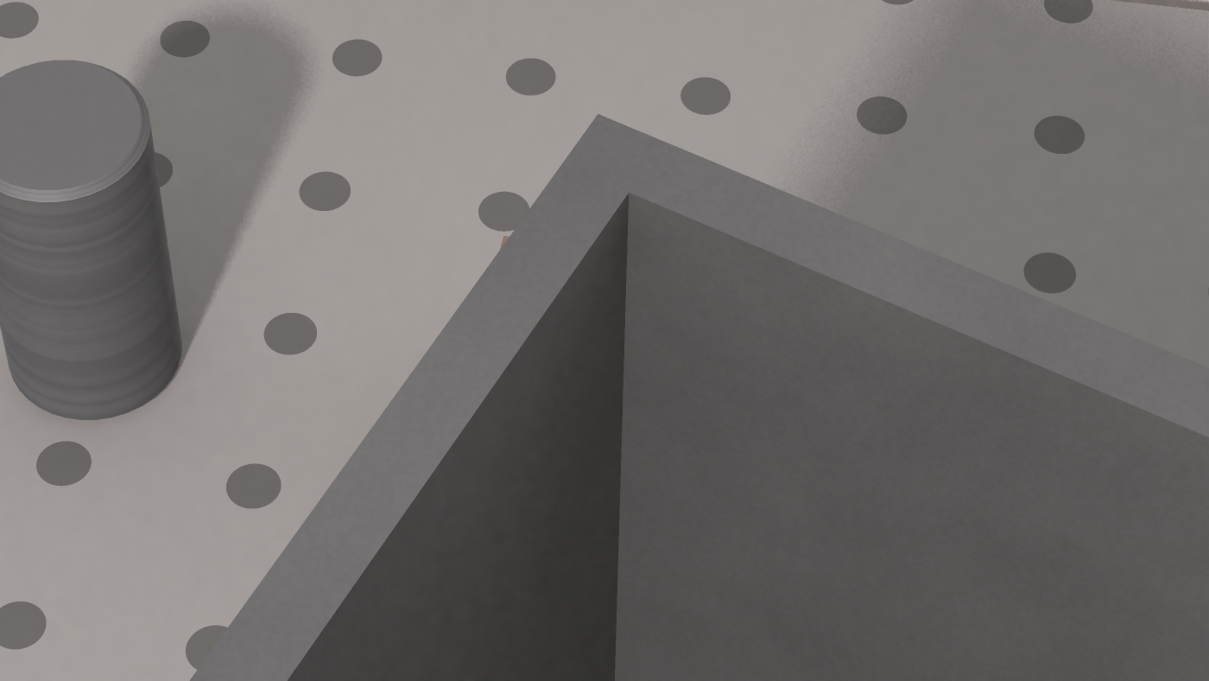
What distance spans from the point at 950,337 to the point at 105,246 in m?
0.205

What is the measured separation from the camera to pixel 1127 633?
0.407 m

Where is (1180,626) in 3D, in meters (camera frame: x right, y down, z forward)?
(0.069, 0.034, 0.401)

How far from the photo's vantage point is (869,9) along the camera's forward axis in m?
0.645

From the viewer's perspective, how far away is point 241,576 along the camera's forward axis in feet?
1.850

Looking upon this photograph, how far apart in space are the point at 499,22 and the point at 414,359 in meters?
0.082

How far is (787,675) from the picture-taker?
0.454 m

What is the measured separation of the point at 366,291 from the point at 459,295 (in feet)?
0.055

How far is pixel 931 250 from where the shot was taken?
60.9 cm

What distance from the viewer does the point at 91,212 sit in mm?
539

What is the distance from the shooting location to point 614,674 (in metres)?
0.477

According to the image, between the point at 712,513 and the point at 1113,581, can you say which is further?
the point at 712,513

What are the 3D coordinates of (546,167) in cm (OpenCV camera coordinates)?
(-1.1, -3.2, 61.9)

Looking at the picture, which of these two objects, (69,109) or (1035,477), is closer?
(1035,477)

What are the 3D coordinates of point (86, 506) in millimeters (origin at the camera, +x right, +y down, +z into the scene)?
(-88, 28, 572)

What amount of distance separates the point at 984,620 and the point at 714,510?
38 mm

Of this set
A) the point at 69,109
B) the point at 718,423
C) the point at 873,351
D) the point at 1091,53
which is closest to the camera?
the point at 873,351

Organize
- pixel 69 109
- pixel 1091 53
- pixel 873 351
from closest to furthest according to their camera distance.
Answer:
pixel 873 351 → pixel 69 109 → pixel 1091 53

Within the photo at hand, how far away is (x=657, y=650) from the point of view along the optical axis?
1.531 ft

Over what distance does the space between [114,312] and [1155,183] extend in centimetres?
19.4

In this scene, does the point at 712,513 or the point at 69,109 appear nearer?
the point at 712,513

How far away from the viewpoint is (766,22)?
2.106 feet

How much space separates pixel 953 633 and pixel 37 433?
0.694 ft
